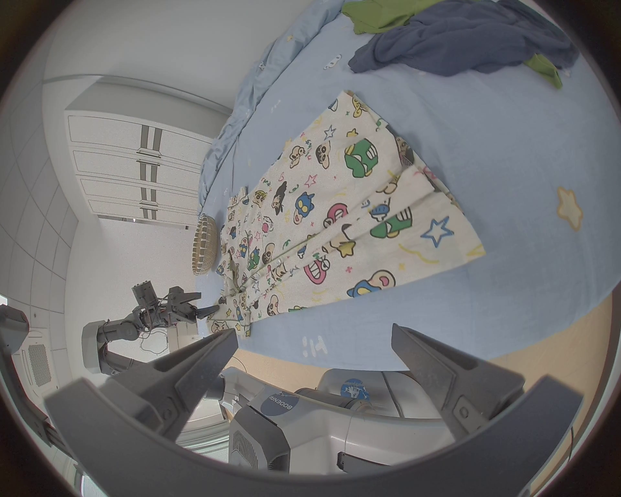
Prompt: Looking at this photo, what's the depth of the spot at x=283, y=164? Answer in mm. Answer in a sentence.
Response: The spot at x=283, y=164 is at a depth of 323 mm.

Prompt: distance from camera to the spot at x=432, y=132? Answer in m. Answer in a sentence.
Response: The spot at x=432, y=132 lies at roughly 0.132 m from the camera.

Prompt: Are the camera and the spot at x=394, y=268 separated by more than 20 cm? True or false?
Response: False

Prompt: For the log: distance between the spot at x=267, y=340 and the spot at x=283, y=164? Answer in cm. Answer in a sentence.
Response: The straight-line distance between the spot at x=267, y=340 and the spot at x=283, y=164 is 36.5 cm.

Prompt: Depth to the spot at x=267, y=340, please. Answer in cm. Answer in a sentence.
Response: The spot at x=267, y=340 sits 31.3 cm from the camera.

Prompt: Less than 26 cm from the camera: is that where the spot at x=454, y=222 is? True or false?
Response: True

